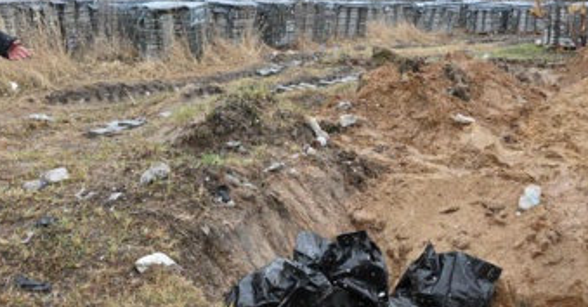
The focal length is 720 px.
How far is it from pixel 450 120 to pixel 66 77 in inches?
240

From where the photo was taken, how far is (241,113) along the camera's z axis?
6.24 metres

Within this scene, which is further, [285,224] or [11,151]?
[11,151]

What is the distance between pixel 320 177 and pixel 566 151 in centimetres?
267

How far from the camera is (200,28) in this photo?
13.4m

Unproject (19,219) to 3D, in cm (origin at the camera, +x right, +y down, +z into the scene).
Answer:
(-165, 40, 430)

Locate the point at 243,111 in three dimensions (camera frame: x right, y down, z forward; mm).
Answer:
(-439, -361, 6263)

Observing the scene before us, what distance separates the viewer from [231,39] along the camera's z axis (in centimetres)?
1461

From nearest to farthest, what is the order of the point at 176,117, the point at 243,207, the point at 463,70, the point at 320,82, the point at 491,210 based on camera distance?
1. the point at 243,207
2. the point at 491,210
3. the point at 176,117
4. the point at 463,70
5. the point at 320,82

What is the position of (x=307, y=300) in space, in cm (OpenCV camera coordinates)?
(7, 74, 366)

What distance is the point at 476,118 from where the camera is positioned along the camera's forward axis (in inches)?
305

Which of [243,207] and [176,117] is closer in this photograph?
[243,207]

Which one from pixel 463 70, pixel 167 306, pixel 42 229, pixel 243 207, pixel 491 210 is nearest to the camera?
pixel 167 306

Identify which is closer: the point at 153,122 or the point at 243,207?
the point at 243,207

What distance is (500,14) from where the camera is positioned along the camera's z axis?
74.8 feet

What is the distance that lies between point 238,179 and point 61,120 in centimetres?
392

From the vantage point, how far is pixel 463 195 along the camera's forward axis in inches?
233

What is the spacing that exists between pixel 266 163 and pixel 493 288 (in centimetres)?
188

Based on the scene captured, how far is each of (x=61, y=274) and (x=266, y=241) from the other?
1.54 metres

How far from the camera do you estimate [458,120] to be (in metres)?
7.48

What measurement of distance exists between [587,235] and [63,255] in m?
3.68

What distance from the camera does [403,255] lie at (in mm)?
5519

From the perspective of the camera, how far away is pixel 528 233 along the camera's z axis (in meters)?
5.43
